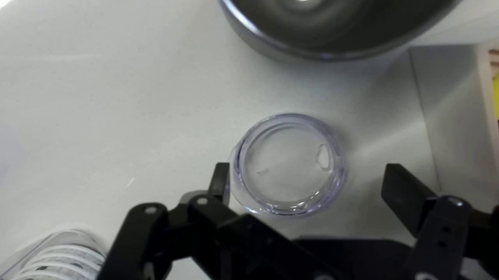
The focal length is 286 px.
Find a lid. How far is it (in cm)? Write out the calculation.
Position in the image: (307, 172)
Edge pixels: (288, 113), (288, 215)
Size in pixels = 215 - 113 = 102 px
Real size ~ 7.6 cm
Distance from the camera = focal length * real size / size in pixels = 286 * 7.6 / 102 = 21.3 cm
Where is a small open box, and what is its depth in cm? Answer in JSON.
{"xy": [459, 128], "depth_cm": 15.8}
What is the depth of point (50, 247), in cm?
22.8
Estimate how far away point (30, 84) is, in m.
0.198
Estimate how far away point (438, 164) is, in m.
0.197
